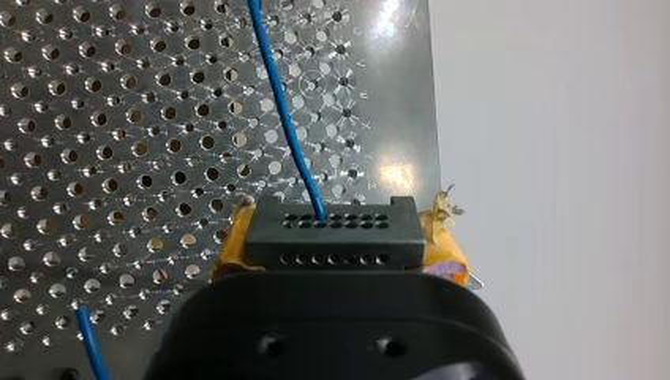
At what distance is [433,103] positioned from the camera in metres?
0.319

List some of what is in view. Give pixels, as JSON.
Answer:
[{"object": "black connector", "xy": [329, 231]}]

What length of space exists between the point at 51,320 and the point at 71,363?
0.030 metres

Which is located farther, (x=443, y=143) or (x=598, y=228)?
(x=598, y=228)

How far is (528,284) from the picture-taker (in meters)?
0.362

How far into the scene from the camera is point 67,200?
28.6cm

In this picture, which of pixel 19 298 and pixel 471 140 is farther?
pixel 471 140

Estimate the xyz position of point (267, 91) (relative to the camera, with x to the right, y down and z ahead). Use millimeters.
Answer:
(-42, -66, 300)

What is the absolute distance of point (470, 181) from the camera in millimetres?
341

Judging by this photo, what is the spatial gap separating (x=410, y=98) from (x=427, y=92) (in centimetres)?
1.3

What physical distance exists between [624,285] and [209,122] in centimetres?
33.8

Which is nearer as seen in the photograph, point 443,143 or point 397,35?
point 397,35

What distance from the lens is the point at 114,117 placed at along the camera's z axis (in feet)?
0.936

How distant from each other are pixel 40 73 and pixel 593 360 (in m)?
0.443

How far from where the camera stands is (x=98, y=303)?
295mm

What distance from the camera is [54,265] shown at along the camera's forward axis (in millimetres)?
289

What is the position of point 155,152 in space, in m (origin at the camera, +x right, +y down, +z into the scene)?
(-0.109, -0.027, 0.292)

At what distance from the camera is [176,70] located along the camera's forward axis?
28.8cm
